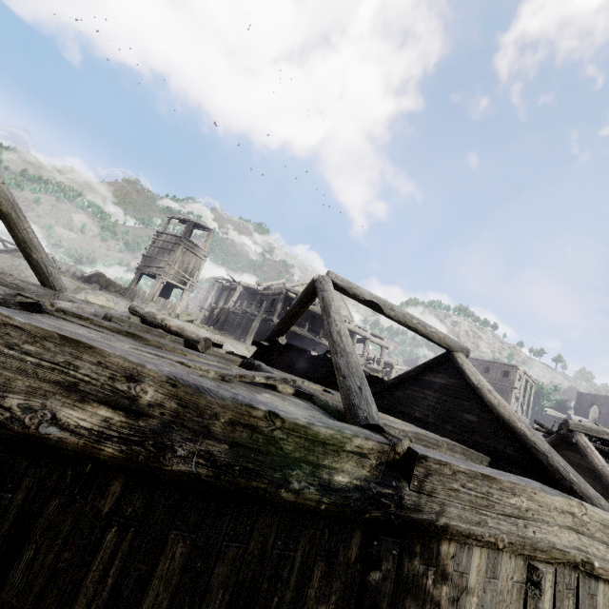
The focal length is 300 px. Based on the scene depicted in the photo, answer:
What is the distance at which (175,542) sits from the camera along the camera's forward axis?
2588mm

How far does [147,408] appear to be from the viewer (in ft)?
8.59

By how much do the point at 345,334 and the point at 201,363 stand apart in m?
2.69

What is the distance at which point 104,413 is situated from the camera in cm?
247

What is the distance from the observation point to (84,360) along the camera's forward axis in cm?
251

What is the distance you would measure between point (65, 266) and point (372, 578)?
74116 mm

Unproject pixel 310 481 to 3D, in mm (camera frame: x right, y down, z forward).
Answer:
(60, 1704, 2939)

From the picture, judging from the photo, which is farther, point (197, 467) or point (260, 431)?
point (260, 431)

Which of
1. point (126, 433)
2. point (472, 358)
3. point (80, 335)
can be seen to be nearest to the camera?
point (126, 433)

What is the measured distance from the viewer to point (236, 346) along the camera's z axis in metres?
19.7

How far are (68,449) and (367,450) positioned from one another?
2.70 metres

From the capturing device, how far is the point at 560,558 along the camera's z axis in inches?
153

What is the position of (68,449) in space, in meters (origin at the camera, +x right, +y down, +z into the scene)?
(-1.82, 1.12, 2.35)

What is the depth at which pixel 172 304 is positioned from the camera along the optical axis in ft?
87.9

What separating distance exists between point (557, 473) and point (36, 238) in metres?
12.4

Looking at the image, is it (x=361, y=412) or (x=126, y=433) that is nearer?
(x=126, y=433)

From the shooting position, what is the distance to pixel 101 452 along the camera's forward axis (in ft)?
7.88

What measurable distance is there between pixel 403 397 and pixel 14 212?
11.9 metres

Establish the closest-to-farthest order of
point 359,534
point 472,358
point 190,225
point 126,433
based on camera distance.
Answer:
1. point 126,433
2. point 359,534
3. point 190,225
4. point 472,358

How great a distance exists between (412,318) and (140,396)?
7.85 m

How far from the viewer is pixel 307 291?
28.7ft

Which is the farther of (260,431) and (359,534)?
(359,534)

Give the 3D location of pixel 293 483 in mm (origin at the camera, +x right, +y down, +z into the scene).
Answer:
(-103, 1691, 2871)
